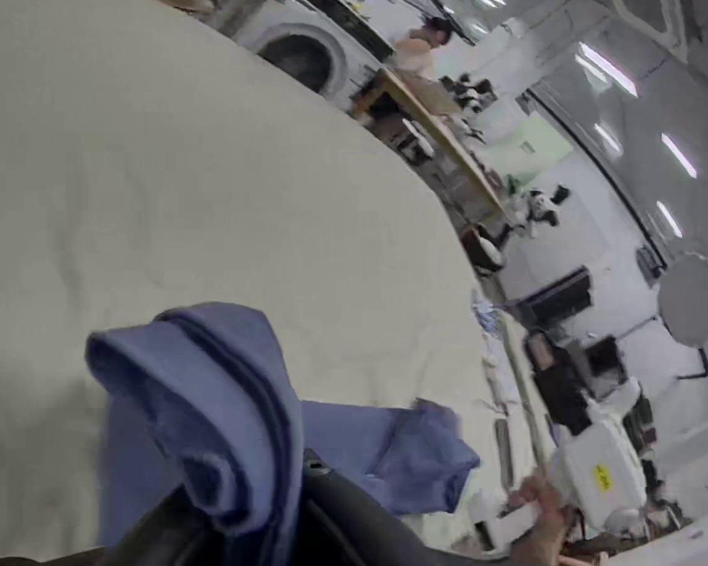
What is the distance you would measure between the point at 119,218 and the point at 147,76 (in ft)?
0.989

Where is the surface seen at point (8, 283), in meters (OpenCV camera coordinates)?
(-0.229, -0.001, 0.156)

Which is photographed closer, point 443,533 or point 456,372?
point 443,533

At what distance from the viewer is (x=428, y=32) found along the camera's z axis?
192.7 cm

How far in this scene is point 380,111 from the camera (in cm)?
236.4

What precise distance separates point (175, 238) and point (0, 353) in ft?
0.636

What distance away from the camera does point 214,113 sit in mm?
478

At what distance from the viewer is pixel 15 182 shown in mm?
183

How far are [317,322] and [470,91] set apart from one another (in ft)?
15.408

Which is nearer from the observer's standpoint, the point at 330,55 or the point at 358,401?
the point at 358,401

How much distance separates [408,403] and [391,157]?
957 millimetres

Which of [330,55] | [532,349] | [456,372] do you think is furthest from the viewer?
[330,55]

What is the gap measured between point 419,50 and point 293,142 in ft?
6.379

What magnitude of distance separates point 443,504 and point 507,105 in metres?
7.681

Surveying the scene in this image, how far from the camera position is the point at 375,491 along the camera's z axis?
340mm

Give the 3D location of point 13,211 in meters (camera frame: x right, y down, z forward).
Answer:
(-0.254, -0.060, 0.175)

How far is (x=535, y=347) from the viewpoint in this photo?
37.2cm

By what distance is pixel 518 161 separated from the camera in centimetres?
490.4

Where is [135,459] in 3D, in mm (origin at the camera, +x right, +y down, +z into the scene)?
(-138, 120, 182)

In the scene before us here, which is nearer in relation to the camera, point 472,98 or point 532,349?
point 532,349

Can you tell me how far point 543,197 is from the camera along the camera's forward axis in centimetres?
400.4

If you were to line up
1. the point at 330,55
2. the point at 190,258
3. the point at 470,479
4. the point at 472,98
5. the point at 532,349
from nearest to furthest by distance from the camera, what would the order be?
the point at 190,258
the point at 532,349
the point at 470,479
the point at 330,55
the point at 472,98

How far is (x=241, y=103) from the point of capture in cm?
56.8
